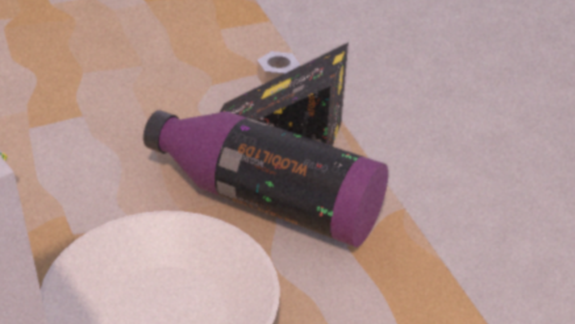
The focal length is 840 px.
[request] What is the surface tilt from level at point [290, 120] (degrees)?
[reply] 90
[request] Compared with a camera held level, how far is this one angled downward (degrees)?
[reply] 38
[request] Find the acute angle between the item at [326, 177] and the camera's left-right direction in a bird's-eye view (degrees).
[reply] 28
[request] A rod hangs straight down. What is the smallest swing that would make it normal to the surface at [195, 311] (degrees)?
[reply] 0
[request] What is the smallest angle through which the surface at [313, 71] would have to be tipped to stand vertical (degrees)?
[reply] 53
